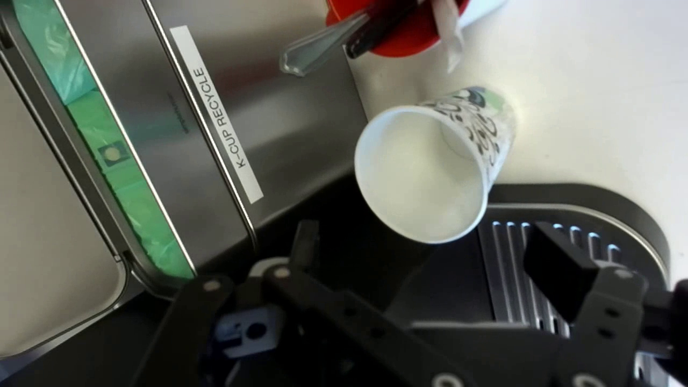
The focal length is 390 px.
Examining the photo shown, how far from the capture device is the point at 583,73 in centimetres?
26.2

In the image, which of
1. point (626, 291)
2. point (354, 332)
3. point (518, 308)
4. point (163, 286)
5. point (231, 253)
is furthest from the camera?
point (518, 308)

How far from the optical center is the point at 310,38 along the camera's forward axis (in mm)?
211

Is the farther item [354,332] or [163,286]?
[163,286]

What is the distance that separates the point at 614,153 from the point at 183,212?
286 mm

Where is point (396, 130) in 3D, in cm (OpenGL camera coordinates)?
(3.3, 4.2, -25.4)

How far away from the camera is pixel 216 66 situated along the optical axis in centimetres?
25.7

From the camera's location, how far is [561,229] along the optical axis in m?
0.272

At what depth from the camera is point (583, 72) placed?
0.262 m

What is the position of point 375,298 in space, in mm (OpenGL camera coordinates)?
(17, -60, -230)

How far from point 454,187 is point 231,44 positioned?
0.179 meters

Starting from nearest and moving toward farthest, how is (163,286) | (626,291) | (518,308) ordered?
(626,291) → (163,286) → (518,308)

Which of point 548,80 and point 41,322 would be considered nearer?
point 548,80

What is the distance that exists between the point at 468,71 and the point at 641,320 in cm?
25.1

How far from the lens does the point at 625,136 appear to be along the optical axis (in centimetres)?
26.4

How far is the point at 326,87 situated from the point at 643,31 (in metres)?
0.217

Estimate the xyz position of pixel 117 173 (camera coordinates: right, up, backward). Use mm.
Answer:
(-168, 16, -290)

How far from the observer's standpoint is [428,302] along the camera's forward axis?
255mm

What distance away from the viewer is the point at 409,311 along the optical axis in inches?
9.34

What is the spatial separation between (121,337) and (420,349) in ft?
0.864

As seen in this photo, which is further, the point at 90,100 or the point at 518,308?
the point at 518,308

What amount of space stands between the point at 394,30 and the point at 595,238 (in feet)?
0.623

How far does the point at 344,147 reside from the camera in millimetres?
348
